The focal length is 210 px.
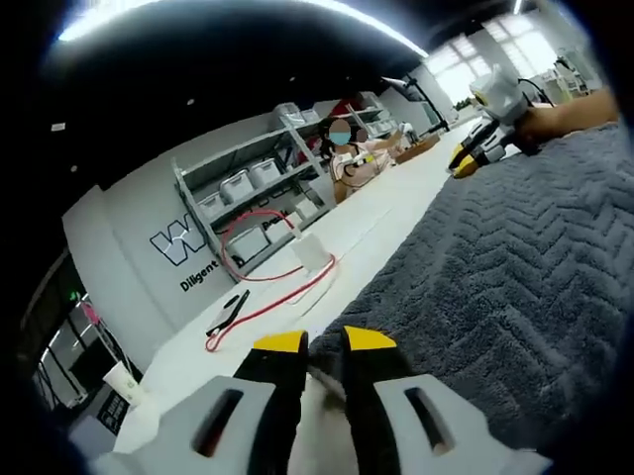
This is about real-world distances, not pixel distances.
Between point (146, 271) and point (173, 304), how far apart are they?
489 millimetres

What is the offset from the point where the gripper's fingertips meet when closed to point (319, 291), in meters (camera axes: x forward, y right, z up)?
(0.138, 0.001, -0.019)

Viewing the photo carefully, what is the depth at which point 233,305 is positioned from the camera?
43.5 cm

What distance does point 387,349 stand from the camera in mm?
81

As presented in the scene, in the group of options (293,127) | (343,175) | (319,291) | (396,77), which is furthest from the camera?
(396,77)

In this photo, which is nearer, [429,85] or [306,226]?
[306,226]

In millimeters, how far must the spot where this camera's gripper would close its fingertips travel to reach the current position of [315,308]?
107

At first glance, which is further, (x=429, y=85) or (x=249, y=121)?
(x=429, y=85)

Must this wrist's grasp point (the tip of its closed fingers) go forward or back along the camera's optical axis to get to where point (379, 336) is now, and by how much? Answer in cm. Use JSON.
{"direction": "back", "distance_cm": 3.1}

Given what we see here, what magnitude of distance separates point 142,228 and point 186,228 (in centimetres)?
59.4

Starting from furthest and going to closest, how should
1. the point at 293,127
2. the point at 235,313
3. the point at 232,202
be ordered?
the point at 293,127 > the point at 232,202 > the point at 235,313

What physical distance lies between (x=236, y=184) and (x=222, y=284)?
1.150 m

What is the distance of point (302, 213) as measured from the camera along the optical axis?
2.559 m

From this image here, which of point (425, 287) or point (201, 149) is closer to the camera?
point (425, 287)

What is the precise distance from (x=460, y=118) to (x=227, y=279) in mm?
4104

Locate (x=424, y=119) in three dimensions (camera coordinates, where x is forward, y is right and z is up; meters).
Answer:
(3.840, 2.389, 2.731)

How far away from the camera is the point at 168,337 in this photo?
1630 mm

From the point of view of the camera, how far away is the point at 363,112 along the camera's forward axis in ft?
11.201

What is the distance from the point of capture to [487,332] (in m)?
0.064

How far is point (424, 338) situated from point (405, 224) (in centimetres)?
22.0

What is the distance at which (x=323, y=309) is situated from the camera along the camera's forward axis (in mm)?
215

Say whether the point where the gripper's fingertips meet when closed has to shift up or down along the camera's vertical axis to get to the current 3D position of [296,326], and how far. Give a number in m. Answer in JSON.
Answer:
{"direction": "down", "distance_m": 0.046}

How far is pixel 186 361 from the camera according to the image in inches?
11.07

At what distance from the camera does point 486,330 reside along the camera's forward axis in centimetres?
6.5

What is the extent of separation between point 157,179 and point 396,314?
288.5 cm

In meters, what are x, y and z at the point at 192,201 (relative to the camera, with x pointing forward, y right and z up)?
(1.635, -1.171, 0.330)

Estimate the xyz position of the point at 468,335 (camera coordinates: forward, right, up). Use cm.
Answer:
(7.2, 6.9, -4.6)
